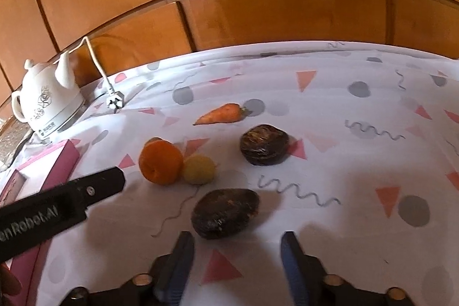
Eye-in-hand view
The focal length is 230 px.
Given that the carrot at <230, 112> won't move, must the patterned worktop cloth at <405, 180> go left or right to reach it?
left
Taking the patterned worktop cloth at <405, 180> as the fixed target, in which direction, right or left, must the dark wrinkled fruit at <224, 212> travel within the frame?
right
Where is the patterned worktop cloth at <405, 180> vertically in the frame compared to the carrot at <230, 112>, up or down?
down
For the dark wrinkled fruit at <224, 212> to reach the carrot at <230, 112>, which vertical direction in the image does it need to move?
up
